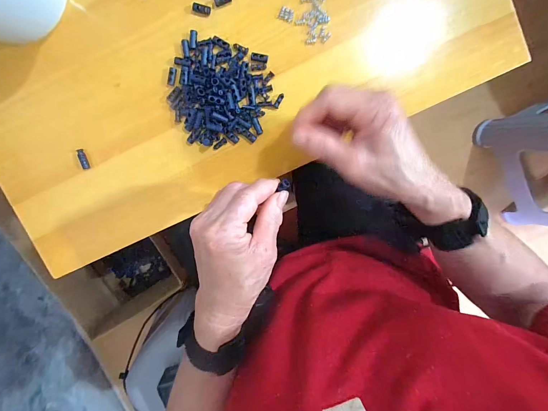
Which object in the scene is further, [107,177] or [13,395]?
[13,395]

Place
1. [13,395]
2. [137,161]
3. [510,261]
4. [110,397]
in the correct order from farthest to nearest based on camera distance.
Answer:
[110,397] → [13,395] → [137,161] → [510,261]

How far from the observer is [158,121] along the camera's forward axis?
31.0 cm

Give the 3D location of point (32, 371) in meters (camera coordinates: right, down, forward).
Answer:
(-0.649, 0.445, 0.743)

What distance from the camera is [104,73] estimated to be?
29.9 cm

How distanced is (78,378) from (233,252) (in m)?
0.97

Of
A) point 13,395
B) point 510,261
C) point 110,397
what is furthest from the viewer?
point 110,397

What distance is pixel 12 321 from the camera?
2.468 ft

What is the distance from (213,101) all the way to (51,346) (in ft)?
3.11

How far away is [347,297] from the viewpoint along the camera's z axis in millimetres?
308

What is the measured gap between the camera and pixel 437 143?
0.87 m

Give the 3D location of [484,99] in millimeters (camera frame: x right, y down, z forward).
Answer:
(558, -284, 768)

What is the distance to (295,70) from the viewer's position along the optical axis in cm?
30.0

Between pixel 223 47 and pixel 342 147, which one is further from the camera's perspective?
pixel 223 47

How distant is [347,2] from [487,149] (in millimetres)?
727

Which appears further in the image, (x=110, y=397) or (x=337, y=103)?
(x=110, y=397)

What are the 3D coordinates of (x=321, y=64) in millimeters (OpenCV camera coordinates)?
(51, -152, 300)

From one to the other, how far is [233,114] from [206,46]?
7.9 centimetres

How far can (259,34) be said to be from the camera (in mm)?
293

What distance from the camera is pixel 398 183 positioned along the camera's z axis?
226mm

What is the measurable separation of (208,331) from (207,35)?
29.2cm

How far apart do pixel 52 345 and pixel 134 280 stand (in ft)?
0.94

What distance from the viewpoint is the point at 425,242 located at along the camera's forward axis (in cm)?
29.6
